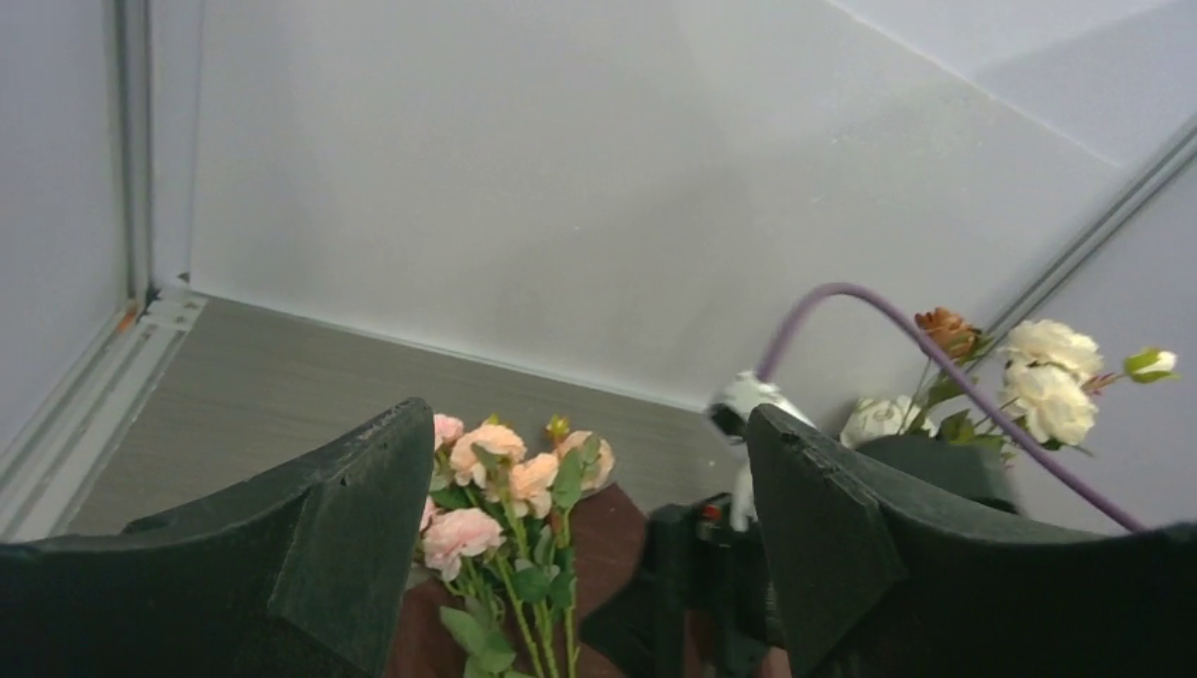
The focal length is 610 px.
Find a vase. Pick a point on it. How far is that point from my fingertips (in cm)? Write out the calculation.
Where the fingertips would meet: at (588, 416), depth: about 14.9 cm
Vase: at (961, 469), depth: about 23.5 cm
Forward = object depth - fingertip depth = 23.5 - 14.9 = 8.6 cm
Right of the fingertips: about 14.4 cm
Down from the fingertips: about 3.1 cm
Straight-line distance = sqrt(forward^2 + right^2 + down^2) = sqrt(8.6^2 + 14.4^2 + 3.1^2) = 17.1 cm
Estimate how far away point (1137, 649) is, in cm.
4.6
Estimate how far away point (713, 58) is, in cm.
67.5
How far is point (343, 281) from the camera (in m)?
0.789
